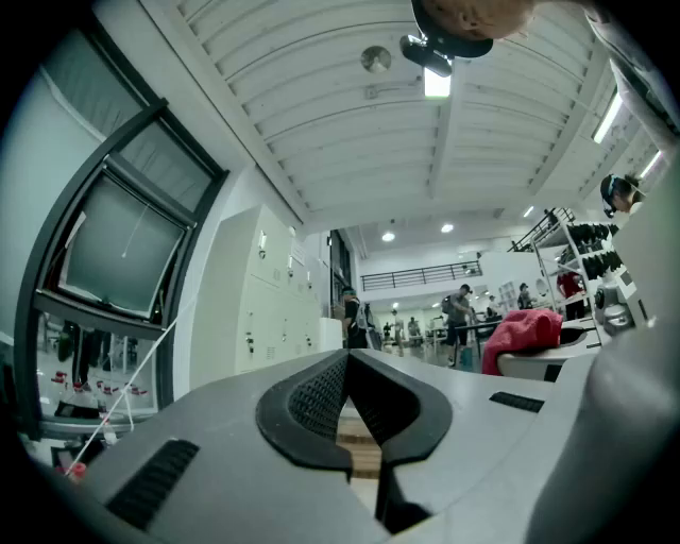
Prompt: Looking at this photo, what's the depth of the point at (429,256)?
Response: 4.787 meters

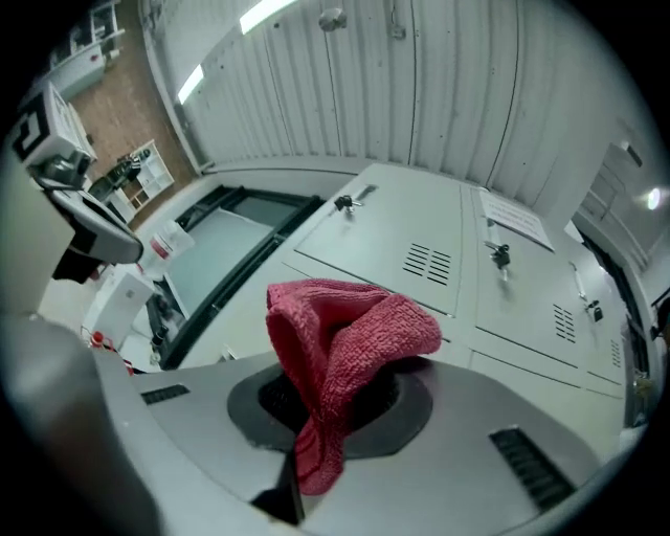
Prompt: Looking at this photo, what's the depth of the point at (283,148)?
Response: 1.857 meters

